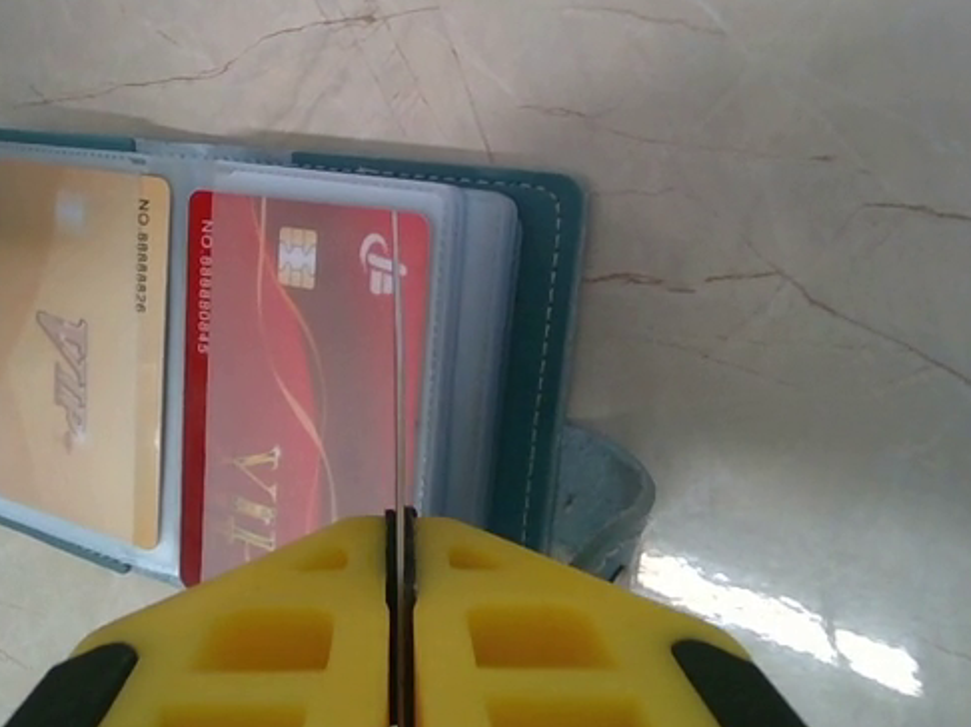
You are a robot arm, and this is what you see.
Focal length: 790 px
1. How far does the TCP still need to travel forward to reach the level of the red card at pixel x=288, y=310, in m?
0.061
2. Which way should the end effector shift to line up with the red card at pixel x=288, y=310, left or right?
left
